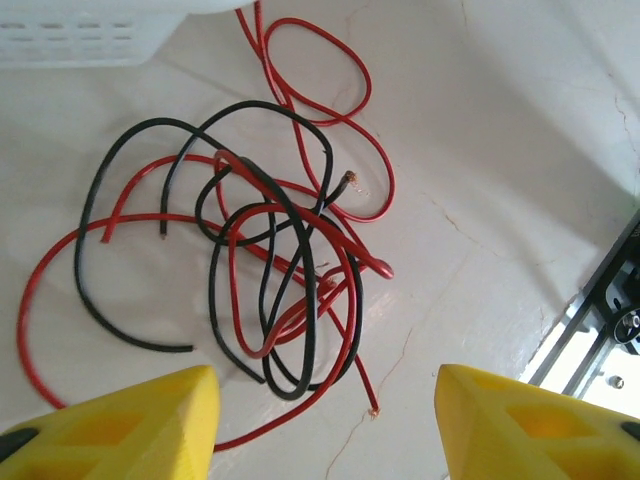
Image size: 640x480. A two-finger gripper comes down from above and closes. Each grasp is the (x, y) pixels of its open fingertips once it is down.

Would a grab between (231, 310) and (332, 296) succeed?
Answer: Yes

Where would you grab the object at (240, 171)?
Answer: [[246, 279], [315, 259]]

